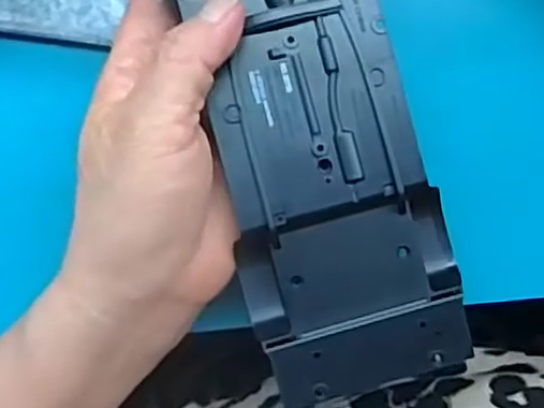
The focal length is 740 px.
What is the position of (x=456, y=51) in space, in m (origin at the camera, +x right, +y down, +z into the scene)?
(0.086, -0.071, 0.338)

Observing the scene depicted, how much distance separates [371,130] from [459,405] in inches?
4.91

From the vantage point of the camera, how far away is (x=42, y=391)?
273 millimetres

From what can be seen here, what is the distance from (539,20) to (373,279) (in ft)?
0.493

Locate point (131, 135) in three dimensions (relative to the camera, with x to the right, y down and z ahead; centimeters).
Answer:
(-4.4, -2.2, 24.1)

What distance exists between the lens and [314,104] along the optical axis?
0.859ft

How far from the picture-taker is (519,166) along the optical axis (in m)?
0.345

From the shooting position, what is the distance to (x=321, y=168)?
262mm

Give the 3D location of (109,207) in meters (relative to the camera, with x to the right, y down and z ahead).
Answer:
(-0.051, 0.001, 0.245)

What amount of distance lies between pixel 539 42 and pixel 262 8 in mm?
143

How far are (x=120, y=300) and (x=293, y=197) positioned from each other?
6.8 centimetres

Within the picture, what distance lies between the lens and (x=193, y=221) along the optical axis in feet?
0.837

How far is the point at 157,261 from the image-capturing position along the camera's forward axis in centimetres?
25.1

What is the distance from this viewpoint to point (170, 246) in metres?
0.251

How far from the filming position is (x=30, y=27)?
0.989 ft

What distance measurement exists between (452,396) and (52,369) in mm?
159

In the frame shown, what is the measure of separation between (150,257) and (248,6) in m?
0.093

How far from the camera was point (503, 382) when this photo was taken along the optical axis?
30.9 cm
